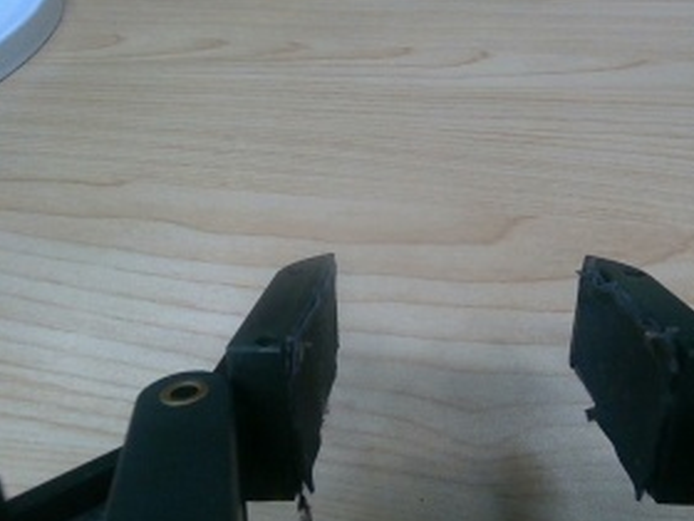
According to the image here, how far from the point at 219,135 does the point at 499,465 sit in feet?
0.499

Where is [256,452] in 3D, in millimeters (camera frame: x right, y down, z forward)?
(-13, 27, 77)

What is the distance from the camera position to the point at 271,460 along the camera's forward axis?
3.02 inches

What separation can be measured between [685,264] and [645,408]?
96mm

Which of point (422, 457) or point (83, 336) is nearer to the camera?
point (422, 457)

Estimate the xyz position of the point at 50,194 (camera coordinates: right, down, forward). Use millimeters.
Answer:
(-100, -22, 194)

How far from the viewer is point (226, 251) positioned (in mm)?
169

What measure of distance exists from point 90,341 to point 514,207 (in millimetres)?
129

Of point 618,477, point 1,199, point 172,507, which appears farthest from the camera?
point 1,199

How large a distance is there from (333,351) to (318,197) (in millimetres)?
93

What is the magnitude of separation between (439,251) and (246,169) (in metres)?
0.076

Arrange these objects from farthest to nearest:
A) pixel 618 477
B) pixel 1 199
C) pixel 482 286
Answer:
1. pixel 1 199
2. pixel 482 286
3. pixel 618 477

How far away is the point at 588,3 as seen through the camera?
0.247 meters

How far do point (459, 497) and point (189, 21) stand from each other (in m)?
0.247

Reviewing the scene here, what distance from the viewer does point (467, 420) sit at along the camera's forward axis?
12.5 centimetres

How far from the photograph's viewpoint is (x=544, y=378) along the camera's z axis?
0.130 metres

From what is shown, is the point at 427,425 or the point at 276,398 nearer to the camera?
the point at 276,398

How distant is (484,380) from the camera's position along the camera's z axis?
0.131 m

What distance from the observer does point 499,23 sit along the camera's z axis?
242 millimetres

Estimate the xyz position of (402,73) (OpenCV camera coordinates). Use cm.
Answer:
(2.3, -7.7, 22.2)

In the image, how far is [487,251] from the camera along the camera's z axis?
15.7 centimetres

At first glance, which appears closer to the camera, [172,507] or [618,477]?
[172,507]

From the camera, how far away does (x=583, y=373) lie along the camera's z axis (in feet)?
0.299
